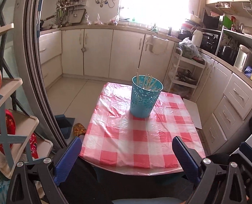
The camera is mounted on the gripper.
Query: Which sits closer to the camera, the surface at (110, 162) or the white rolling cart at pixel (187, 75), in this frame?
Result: The surface at (110, 162)
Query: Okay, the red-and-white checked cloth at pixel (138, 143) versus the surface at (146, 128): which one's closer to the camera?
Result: The red-and-white checked cloth at pixel (138, 143)
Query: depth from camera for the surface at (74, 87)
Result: About 53.2 inches
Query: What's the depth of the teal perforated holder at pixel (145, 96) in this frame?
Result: About 16.4 inches
